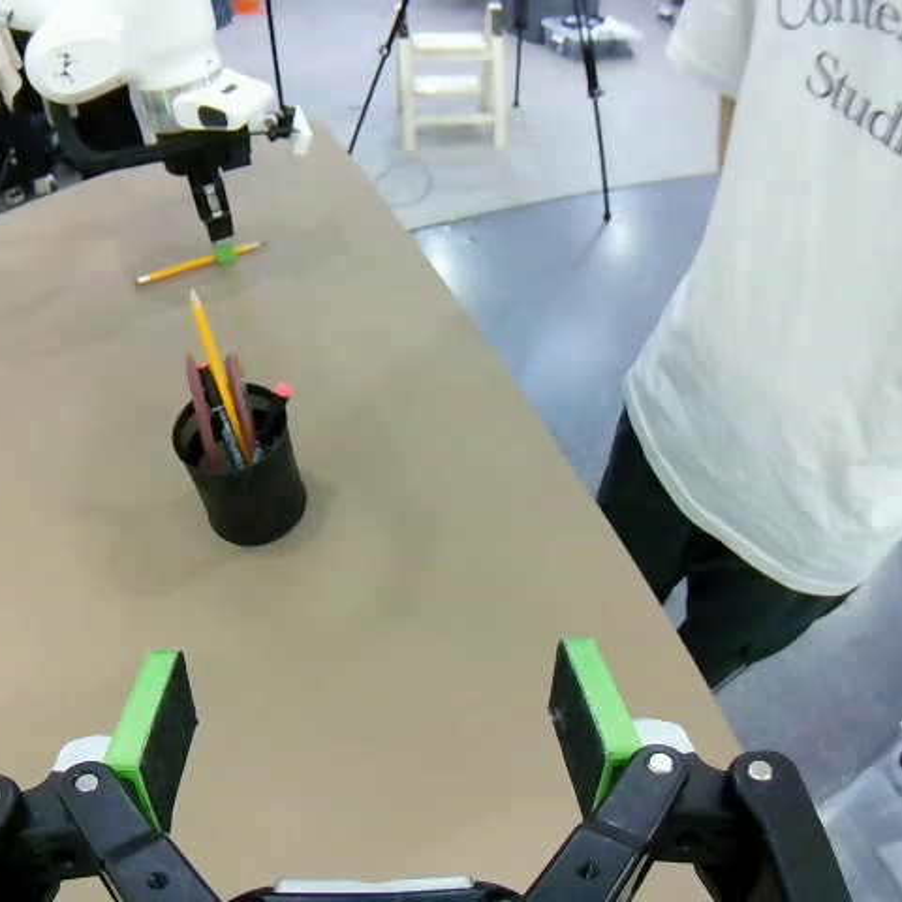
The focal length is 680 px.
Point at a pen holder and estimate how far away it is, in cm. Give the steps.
Location: (254, 506)
Endpoints: (196, 484), (292, 452)
Size in the image = √((292 - 196)² + (484 - 452)²) = 101 px
Real size ≈ 7.2 cm
Distance from the camera = focal length × real size / size in the image = 680 × 7.2 / 101 = 48.5 cm
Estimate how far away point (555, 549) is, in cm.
50.4
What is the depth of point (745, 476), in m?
0.55
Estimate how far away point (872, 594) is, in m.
1.37
